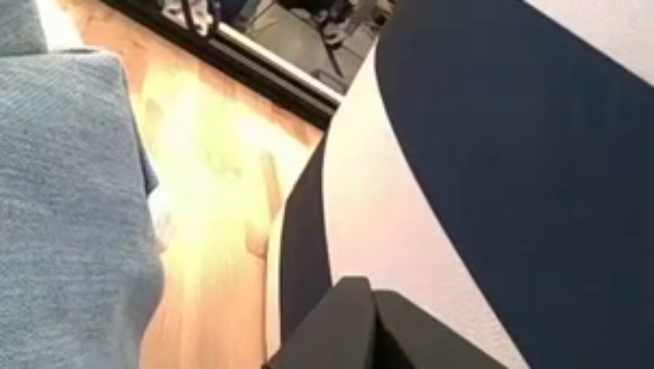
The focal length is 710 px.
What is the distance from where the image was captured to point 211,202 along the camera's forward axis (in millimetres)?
479

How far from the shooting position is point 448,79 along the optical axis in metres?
0.29

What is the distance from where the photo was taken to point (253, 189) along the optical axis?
1.754 ft

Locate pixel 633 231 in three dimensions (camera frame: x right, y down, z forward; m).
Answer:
(0.076, 0.012, 0.178)

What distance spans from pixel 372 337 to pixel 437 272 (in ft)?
0.53

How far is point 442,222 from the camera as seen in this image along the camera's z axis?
25.5 cm

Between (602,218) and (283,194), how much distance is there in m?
0.39

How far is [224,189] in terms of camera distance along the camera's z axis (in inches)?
19.94

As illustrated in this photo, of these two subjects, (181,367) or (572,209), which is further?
(181,367)

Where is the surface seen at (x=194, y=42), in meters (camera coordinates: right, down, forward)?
(-0.138, -0.147, 0.730)

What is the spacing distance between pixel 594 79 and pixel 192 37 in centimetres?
57.7

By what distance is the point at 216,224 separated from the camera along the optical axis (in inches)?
17.94

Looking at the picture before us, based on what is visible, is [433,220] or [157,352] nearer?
[433,220]

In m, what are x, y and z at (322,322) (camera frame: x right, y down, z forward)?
(-0.001, 0.018, 0.090)

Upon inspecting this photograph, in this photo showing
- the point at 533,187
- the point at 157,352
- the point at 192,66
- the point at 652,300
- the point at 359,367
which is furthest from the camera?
the point at 192,66

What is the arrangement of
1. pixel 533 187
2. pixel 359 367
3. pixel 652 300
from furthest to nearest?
1. pixel 533 187
2. pixel 652 300
3. pixel 359 367

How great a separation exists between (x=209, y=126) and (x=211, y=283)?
0.22 m

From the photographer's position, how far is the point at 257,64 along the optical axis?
31.18 inches

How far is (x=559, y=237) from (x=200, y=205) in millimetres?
304

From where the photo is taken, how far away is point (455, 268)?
239 mm

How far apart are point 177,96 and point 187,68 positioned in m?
0.08

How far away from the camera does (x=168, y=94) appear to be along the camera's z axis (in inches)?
23.22

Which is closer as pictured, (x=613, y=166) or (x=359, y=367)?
(x=359, y=367)
